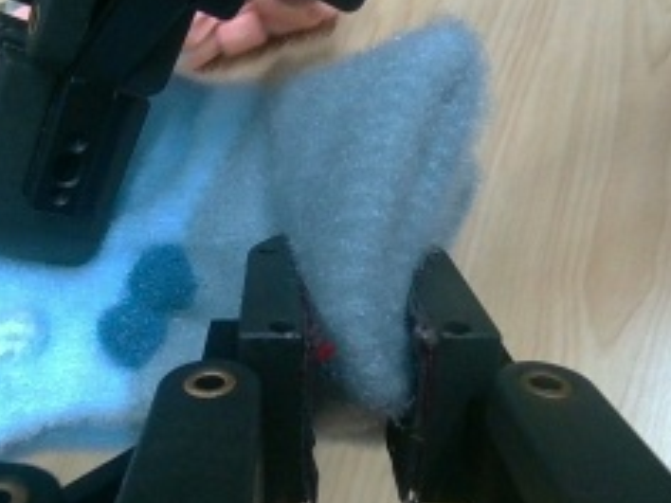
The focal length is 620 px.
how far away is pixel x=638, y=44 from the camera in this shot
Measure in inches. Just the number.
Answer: 11
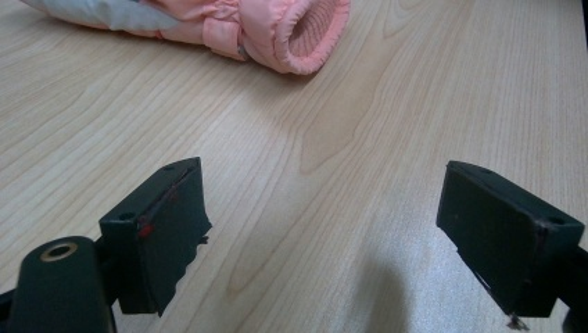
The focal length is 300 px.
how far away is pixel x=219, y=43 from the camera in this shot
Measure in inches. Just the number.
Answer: 7
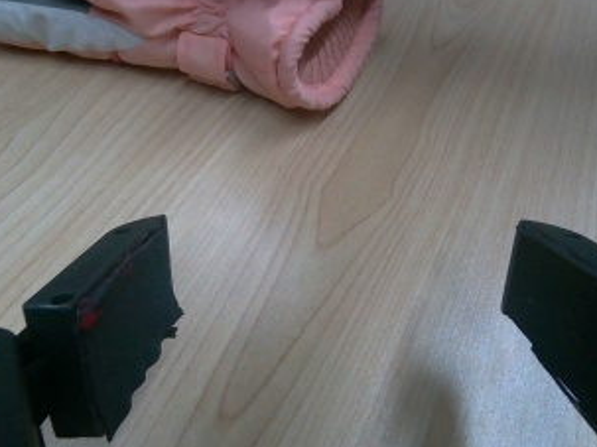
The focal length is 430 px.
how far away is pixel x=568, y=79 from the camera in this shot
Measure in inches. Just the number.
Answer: 8
